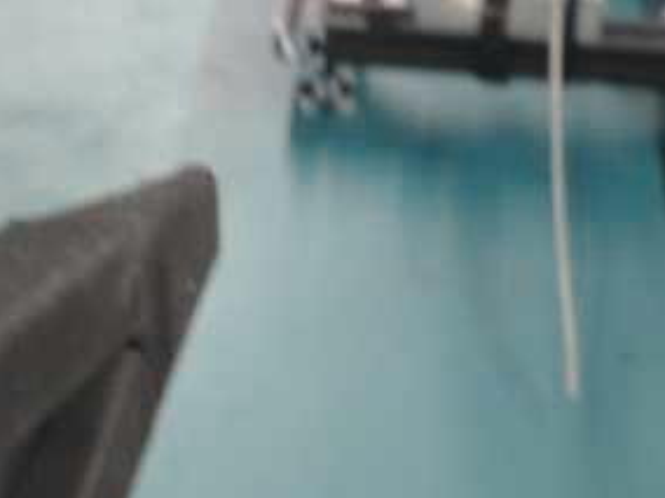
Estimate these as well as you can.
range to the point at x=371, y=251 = 0.492 meters
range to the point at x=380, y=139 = 0.535 meters
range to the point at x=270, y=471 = 0.427 meters
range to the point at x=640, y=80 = 0.535 meters
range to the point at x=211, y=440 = 0.434 meters
